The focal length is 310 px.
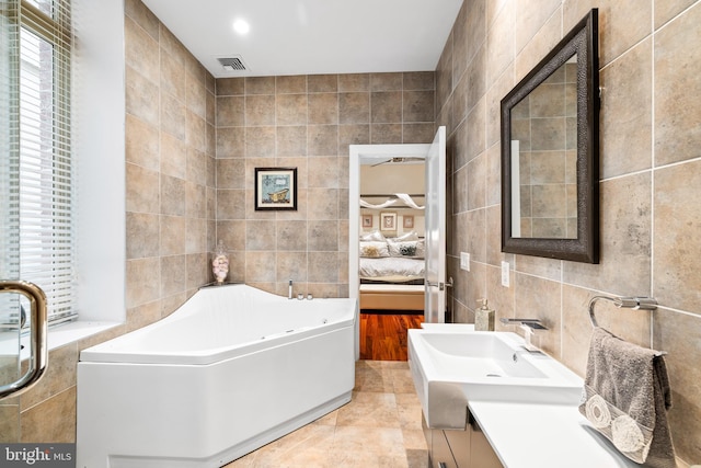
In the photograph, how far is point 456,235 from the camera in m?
2.34

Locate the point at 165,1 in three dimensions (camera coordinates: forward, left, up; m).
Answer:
(2.10, 1.24, 1.56)

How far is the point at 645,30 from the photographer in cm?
73

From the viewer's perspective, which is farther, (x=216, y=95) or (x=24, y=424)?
(x=216, y=95)

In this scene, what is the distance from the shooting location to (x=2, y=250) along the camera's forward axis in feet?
2.97

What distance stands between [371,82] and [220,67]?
141 cm

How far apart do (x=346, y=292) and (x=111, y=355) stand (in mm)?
1848

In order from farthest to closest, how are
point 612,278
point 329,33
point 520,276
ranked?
1. point 329,33
2. point 520,276
3. point 612,278

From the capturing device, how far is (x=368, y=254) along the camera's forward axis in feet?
17.9

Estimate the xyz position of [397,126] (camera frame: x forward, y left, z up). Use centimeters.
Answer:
(303, -45, 104)

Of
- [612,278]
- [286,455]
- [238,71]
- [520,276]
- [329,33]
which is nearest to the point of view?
[612,278]

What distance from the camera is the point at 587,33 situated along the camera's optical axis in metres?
0.89

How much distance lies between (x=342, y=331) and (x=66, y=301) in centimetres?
173

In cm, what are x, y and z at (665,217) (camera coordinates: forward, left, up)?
(68, -68, 4)

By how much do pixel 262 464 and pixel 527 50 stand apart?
241 centimetres

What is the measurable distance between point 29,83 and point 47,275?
3.42 ft

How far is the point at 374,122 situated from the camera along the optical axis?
3.03 m

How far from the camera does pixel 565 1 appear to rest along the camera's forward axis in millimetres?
1035

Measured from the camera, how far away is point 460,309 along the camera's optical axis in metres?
2.20

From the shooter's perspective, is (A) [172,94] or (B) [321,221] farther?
(B) [321,221]

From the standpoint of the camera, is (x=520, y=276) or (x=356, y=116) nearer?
(x=520, y=276)

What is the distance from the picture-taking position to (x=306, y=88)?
3.04m

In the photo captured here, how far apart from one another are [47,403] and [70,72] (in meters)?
1.87
